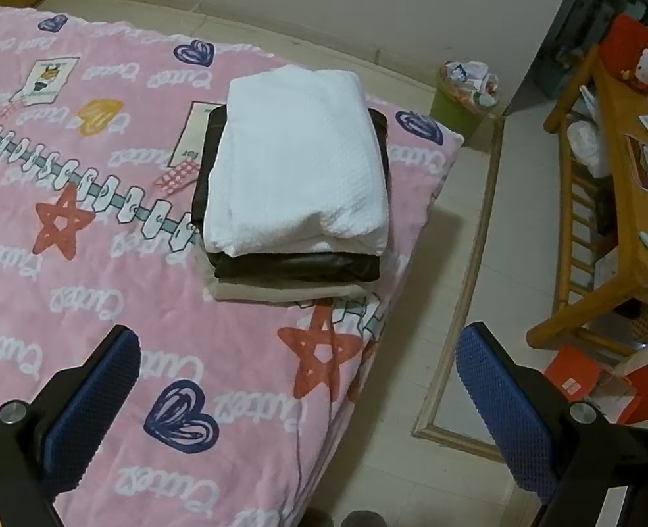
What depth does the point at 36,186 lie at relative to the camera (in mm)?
631

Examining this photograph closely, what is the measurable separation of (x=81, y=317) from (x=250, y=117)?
41.9 centimetres

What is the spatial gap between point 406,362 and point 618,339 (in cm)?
73.0

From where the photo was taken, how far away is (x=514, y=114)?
5.434 ft

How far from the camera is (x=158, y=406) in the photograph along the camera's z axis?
537mm

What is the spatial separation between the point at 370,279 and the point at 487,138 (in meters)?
1.295

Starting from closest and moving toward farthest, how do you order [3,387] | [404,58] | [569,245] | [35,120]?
[3,387]
[35,120]
[569,245]
[404,58]

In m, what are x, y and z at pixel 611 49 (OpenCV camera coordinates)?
(1.078, -0.730, 1.044)

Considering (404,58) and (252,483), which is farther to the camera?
(404,58)

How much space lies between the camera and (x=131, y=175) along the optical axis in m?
0.678

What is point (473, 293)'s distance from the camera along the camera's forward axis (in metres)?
1.232

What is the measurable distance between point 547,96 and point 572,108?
1.018 feet

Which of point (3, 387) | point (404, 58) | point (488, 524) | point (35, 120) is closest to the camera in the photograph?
point (3, 387)

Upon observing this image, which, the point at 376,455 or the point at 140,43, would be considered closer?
the point at 140,43

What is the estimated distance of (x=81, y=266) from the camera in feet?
1.933

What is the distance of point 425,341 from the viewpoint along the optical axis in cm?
116.4

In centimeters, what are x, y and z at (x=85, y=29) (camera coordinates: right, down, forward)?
(-65.6, -63.2, 83.7)

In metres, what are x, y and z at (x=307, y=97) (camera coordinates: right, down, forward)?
(-0.025, -0.271, 0.626)

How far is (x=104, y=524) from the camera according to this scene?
41.6cm

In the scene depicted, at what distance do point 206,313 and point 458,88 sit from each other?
1161 mm

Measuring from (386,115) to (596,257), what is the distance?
3.099ft

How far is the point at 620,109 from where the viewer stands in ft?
3.283

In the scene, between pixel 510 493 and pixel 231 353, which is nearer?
pixel 231 353
